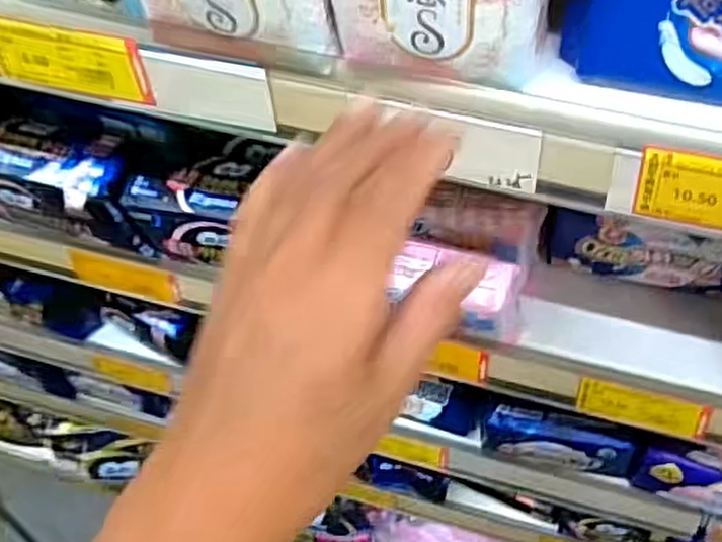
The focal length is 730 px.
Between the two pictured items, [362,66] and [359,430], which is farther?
[362,66]

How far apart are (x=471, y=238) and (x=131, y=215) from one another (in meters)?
0.248

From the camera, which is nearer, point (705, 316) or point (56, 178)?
point (705, 316)

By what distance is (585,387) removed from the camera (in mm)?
529

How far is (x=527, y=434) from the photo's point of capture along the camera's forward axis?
67.2 centimetres

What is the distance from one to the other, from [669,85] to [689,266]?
22.5 centimetres

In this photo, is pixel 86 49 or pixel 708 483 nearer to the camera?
pixel 86 49

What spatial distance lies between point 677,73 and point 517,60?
0.075m

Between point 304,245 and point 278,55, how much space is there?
15.3cm

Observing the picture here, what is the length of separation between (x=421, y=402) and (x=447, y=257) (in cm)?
27.6

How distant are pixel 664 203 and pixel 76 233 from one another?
1.501ft

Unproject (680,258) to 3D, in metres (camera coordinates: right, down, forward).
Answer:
(0.235, -0.009, 0.504)

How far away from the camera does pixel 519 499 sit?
85.3 cm

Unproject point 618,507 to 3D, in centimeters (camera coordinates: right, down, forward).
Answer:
(27.1, 24.9, 73.7)

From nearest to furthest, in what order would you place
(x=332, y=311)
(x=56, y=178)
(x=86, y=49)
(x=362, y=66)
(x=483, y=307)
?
1. (x=332, y=311)
2. (x=362, y=66)
3. (x=86, y=49)
4. (x=483, y=307)
5. (x=56, y=178)

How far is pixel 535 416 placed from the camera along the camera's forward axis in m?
0.666

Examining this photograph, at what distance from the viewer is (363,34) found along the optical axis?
34.6 cm

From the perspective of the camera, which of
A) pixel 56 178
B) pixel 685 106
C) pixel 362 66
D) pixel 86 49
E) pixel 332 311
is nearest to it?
pixel 332 311

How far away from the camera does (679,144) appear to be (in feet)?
1.047

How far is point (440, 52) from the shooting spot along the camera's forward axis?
0.338m

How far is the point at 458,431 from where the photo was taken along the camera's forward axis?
2.439 ft

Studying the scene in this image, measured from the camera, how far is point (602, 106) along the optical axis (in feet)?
1.102

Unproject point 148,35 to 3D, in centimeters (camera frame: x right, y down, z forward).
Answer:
(-10.4, -12.0, 40.0)
